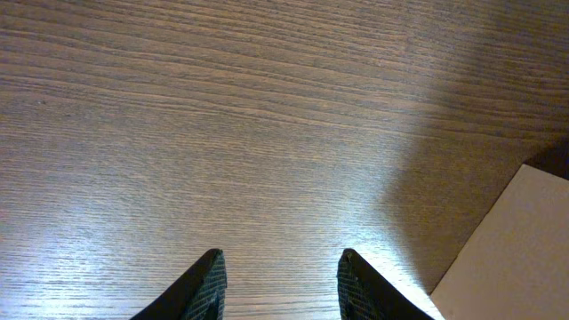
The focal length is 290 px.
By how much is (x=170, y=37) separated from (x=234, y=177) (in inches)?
3.56

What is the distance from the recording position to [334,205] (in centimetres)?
20.7

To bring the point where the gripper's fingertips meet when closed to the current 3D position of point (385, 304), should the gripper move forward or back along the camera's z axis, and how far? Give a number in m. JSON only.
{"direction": "back", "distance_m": 0.036}

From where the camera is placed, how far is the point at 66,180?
7.02 inches

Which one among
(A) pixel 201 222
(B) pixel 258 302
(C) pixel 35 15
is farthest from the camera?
(B) pixel 258 302

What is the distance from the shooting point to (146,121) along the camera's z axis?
0.17m

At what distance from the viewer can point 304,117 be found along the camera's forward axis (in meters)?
0.18

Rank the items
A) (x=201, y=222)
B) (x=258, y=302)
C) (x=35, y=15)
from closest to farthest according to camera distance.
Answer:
(x=35, y=15)
(x=201, y=222)
(x=258, y=302)

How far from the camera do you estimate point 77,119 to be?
167 millimetres

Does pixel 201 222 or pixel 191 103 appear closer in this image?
pixel 191 103

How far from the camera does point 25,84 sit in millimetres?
158

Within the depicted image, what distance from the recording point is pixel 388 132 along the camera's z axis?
0.635 feet

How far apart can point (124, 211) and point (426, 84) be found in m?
0.21

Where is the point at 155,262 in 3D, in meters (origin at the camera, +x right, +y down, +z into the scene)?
(-0.094, 0.073, 0.206)

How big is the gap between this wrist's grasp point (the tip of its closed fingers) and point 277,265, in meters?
0.13

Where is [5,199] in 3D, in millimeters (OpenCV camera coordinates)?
(-174, 24, 178)

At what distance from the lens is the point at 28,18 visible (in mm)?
148

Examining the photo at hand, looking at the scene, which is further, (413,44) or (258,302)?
(258,302)

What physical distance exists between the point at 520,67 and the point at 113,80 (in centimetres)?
25.5

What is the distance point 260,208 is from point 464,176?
0.500 ft

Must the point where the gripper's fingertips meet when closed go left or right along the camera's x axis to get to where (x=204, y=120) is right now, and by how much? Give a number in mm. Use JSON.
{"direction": "left", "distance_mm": 49}

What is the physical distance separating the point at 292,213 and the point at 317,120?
6.8 cm

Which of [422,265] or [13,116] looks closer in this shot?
[13,116]

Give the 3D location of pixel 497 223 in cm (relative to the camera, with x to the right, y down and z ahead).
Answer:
(16.1, 4.8, 21.7)

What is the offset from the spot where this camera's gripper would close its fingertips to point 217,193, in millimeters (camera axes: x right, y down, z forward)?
(-45, -12, 98)

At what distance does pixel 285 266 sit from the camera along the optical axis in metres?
0.22

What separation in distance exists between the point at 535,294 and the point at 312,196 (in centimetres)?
15.3
